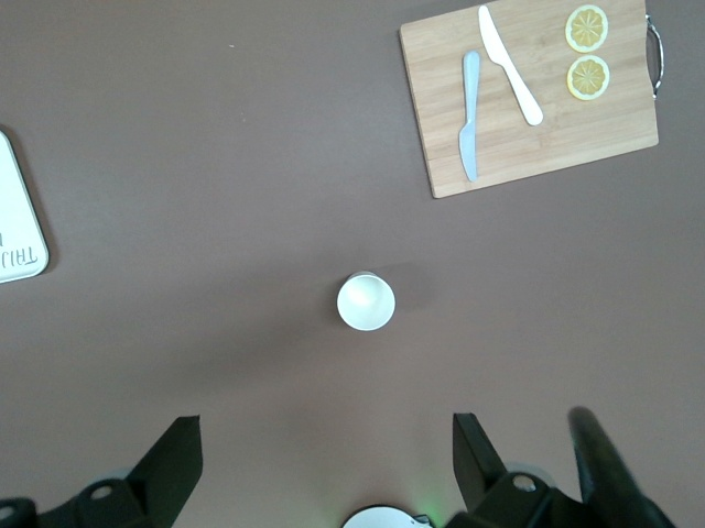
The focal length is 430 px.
If I'm looking through this camera, how far away is the cup at (366, 297) in centimetres? A rough figure will do. Answer: Approximately 58 centimetres
Should the hand be moved left or right to match up with the cup at (366, 297)? Answer: Right
